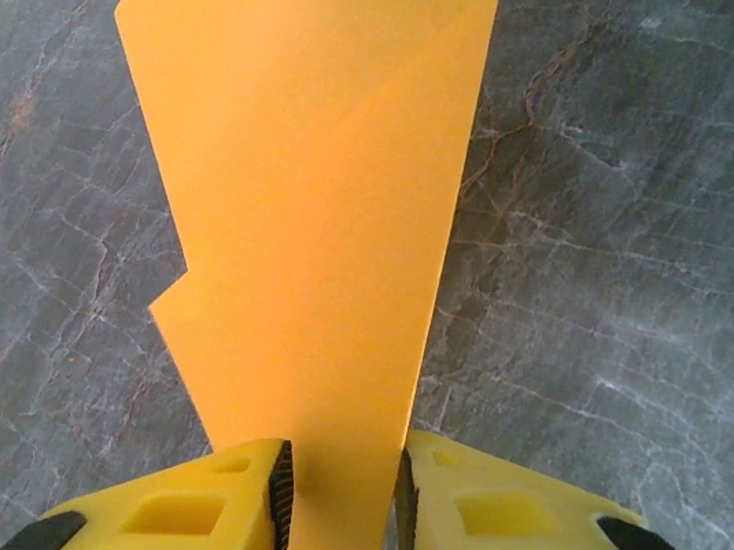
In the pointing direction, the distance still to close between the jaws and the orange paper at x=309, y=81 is 6.2 centimetres.
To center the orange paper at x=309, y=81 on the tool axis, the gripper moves 0.7 centimetres to the left and 5.5 centimetres up.
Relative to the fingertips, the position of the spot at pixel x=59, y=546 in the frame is lower.
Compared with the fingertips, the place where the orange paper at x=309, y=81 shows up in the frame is higher.
